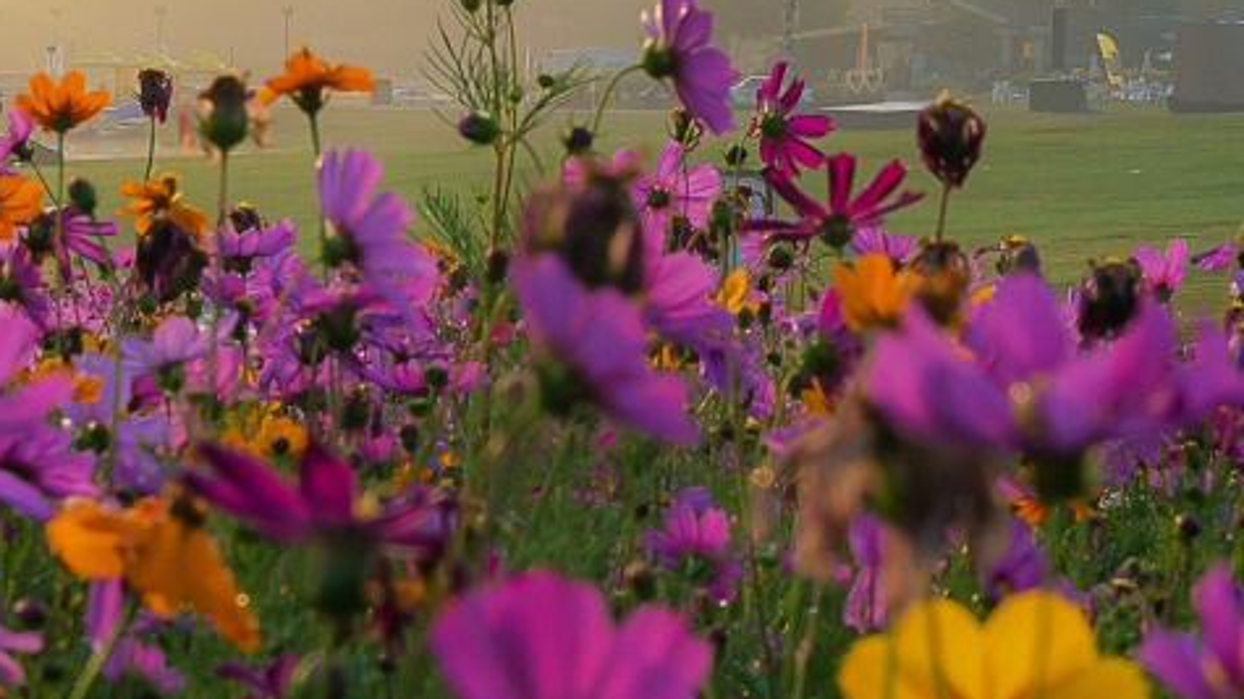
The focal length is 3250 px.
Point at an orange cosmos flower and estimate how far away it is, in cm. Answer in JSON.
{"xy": [155, 558], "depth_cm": 75.5}
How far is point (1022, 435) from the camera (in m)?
0.611
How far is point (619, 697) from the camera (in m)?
0.602
